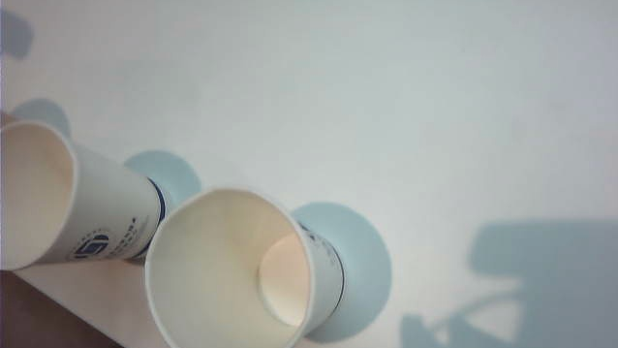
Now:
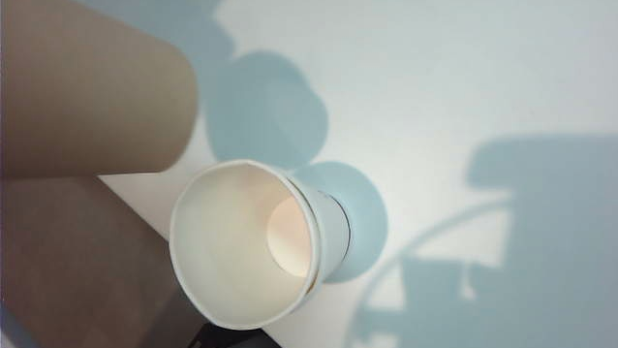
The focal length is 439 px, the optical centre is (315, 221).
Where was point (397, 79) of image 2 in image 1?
[177, 63]
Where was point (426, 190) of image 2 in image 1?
[215, 147]
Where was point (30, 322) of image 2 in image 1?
out of view
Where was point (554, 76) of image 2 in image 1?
[292, 25]
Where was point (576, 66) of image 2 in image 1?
[306, 13]
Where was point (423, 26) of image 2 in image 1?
[189, 18]
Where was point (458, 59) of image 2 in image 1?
[219, 34]
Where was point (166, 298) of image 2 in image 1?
out of view
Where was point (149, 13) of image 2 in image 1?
out of view
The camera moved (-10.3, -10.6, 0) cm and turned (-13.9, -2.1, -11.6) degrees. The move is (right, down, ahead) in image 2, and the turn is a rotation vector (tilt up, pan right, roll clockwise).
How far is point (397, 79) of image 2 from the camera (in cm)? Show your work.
Same point in image 1: (177, 63)
Lens distortion: small
Without the rotation = (177, 63) rotated by (13.9, 2.1, 11.6) degrees = (227, -96)
Shift in y = -96 - 79 = -175 px
Pixels from centre = -96 - 221 = -317 px
Depth = (focal length * move down - pixels from centre * move ahead) / shift = (439 * (-10.6) - (-317) * 0) / (-175) = (-4653.4 - 0) / (-175) = -4653.4 / (-175) = 26.6 cm
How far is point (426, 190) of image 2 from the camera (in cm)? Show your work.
Same point in image 1: (215, 147)
Lens distortion: small
Without the rotation = (215, 147) rotated by (13.9, 2.1, 11.6) degrees = (254, 13)
Shift in y = 13 - 190 = -177 px
Pixels from centre = 13 - 221 = -208 px
Depth = (focal length * move down - pixels from centre * move ahead) / shift = (439 * (-10.6) - (-208) * 0) / (-177) = (-4653.4 - 0) / (-177) = -4653.4 / (-177) = 26.3 cm
